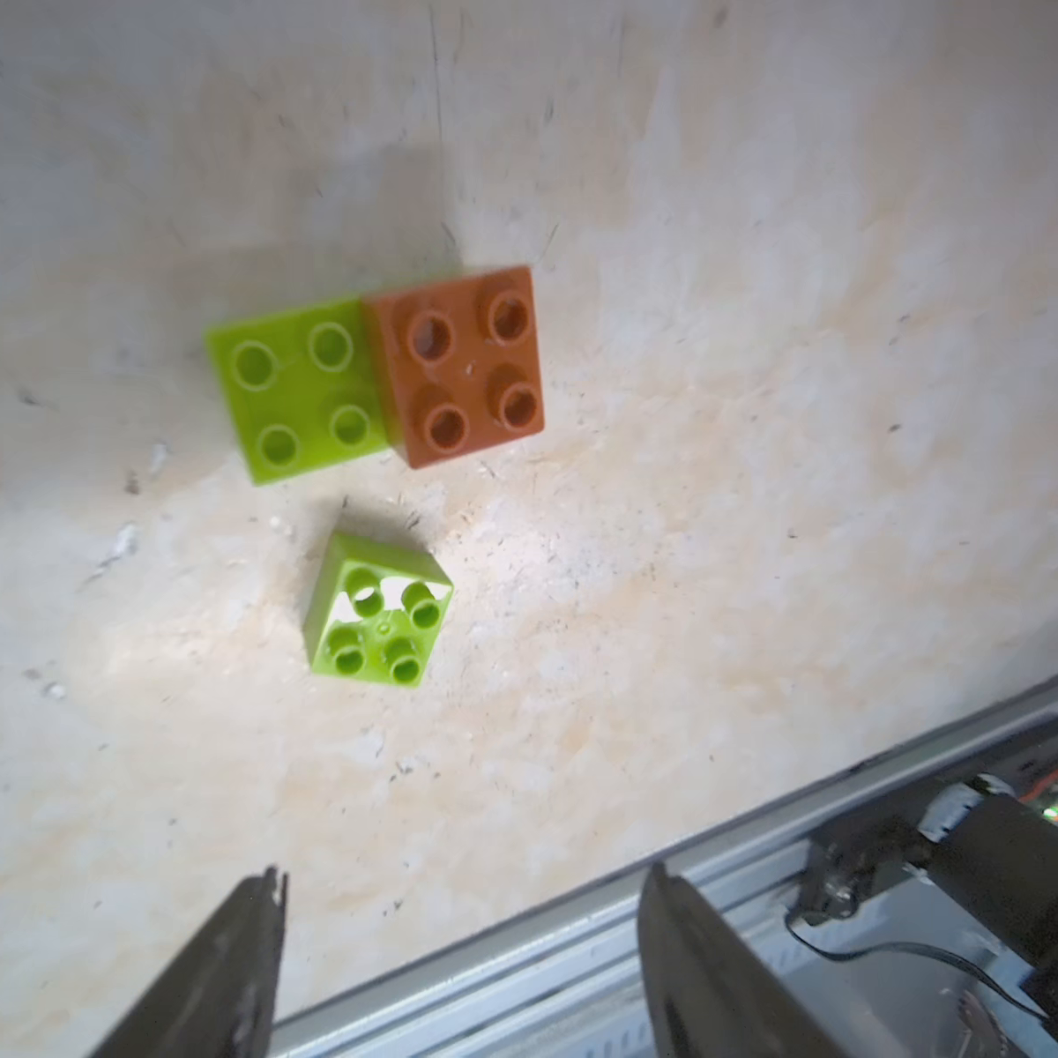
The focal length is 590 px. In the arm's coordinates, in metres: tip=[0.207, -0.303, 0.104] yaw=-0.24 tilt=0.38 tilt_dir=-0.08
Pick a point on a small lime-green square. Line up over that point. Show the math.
Small lime-green square: at (377, 609)
Spot straight below the gripper: (349, 660)
Error right in the image ≈ 0.009 m
Error up in the image ≈ 0.011 m
Image right, in the arm's axes = (cos(yaw), sin(yaw)) = (cos(-0.24), sin(-0.24)) = (0.971, -0.238)
Image up, in the arm's axes = (-sin(yaw), cos(yaw)) = (0.238, 0.971)
Move = error right × image right + error up × image up = 0.009 × (0.971, -0.238) + 0.011 × (0.238, 0.971) = (0.011, 0.009) m
Goal = tip + move = (0.207, -0.303) + (0.011, 0.009) = (0.218, -0.294) m
Distance to move = √(0.011² + 0.009²) = 0.014 m
Lined up before the move (within 0.02 m)? 0.014 < 0.02, so yes
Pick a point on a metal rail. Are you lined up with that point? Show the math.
Metal rail: at (542, 952)
Spot straight below the gripper: (349, 660)
Error right in the image ≈ 0.081 m
Error up in the image ≈ -0.176 m
Image right, in the arm's axes = (cos(yaw), sin(yaw)) = (cos(-0.24), sin(-0.24)) = (0.971, -0.238)
Image up, in the arm's axes = (-sin(yaw), cos(yaw)) = (0.238, 0.971)
Move = error right × image right + error up × image up = 0.081 × (0.971, -0.238) + (-0.176) × (0.238, 0.971) = (0.037, -0.190) m
Goal = tip + move = (0.207, -0.303) + (0.037, -0.190) = (0.244, -0.493) m
Distance to move = √(0.037² + (-0.190)²) = 0.194 m
Lined up (within 0.02 m)? 0.194 ≥ 0.02, so no
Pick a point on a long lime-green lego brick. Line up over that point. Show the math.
Long lime-green lego brick: at (285, 394)
Spot straight below the gripper: (349, 660)
Error right in the image ≈ -0.009 m
Error up in the image ≈ 0.063 m
Image right, in the arm's axes = (cos(yaw), sin(yaw)) = (cos(-0.24), sin(-0.24)) = (0.971, -0.238)
Image up, in the arm's axes = (-sin(yaw), cos(yaw)) = (0.238, 0.971)
Move = error right × image right + error up × image up = -0.009 × (0.971, -0.238) + 0.063 × (0.238, 0.971) = (0.006, 0.063) m
Goal = tip + move = (0.207, -0.303) + (0.006, 0.063) = (0.213, -0.240) m
Distance to move = √(0.006² + 0.063²) = 0.063 m
Lined up before the move (within 0.02 m)? 0.063 ≥ 0.02, so no
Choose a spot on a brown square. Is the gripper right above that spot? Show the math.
Brown square: at (454, 367)
Spot straight below the gripper: (349, 660)
Error right in the image ≈ 0.021 m
Error up in the image ≈ 0.069 m
Image right, in the arm's axes = (cos(yaw), sin(yaw)) = (cos(-0.24), sin(-0.24)) = (0.971, -0.238)
Image up, in the arm's axes = (-sin(yaw), cos(yaw)) = (0.238, 0.971)
Move = error right × image right + error up × image up = 0.021 × (0.971, -0.238) + 0.069 × (0.238, 0.971) = (0.037, 0.062) m
Goal = tip + move = (0.207, -0.303) + (0.037, 0.062) = (0.244, -0.241) m
Distance to move = √(0.037² + 0.062²) = 0.072 m
Lined up (within 0.02 m)? 0.072 ≥ 0.02, so no
